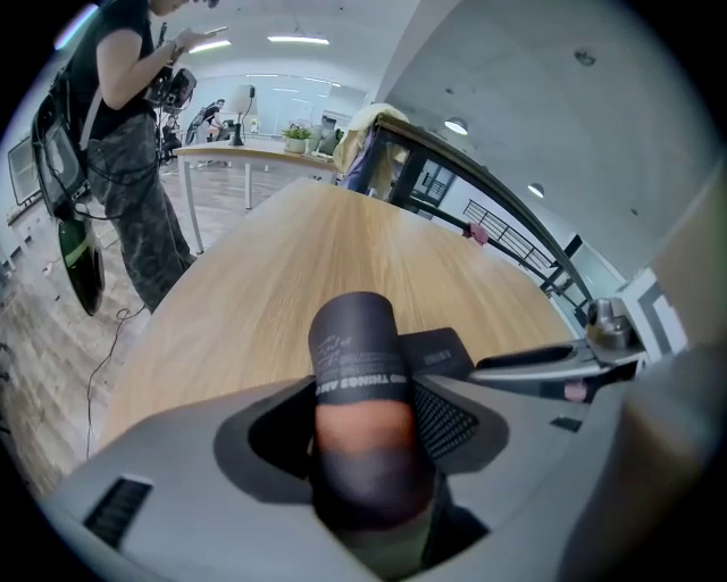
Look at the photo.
sensor-to-spot at (240, 167) distance:
2711 millimetres
3D distance between the spot at (469, 342) and the spot at (284, 244):
248 millimetres
the spot at (398, 144) distance to camera:
454 millimetres
distance camera to the spot at (508, 222):
4576 millimetres
3D distance between the spot at (508, 222) and the spot at (390, 219):
6794 millimetres
